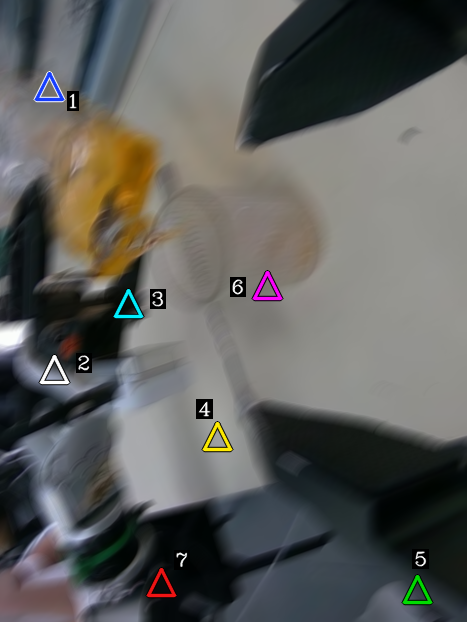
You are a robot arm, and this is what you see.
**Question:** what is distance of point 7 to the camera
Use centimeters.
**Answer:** Point 7 sits about 30.6 cm away.

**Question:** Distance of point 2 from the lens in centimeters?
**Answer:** Somewhere near 21.8 cm.

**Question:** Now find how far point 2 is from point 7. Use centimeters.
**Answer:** I'd say 21.2 cm.

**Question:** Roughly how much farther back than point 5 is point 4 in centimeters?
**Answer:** 32.3 cm more distance.

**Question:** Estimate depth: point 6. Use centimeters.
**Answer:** It's roughly 24.4 cm from the lens.

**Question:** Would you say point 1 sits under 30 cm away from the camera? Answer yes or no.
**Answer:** yes

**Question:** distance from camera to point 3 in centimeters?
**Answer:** I'd estimate 24.8 cm.

